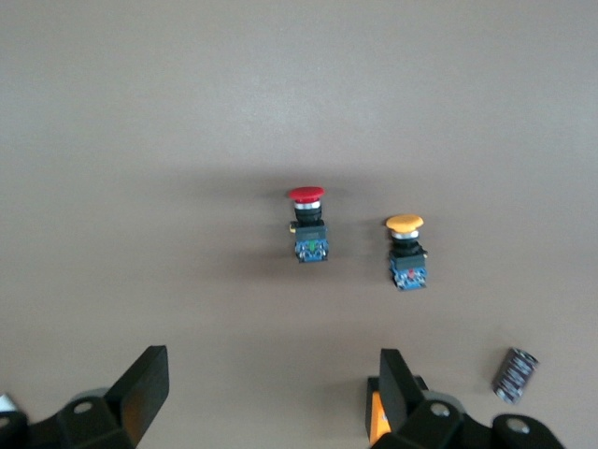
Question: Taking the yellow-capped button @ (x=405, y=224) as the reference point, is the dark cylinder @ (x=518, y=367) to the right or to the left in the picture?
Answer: right

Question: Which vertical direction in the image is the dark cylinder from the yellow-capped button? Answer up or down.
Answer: down

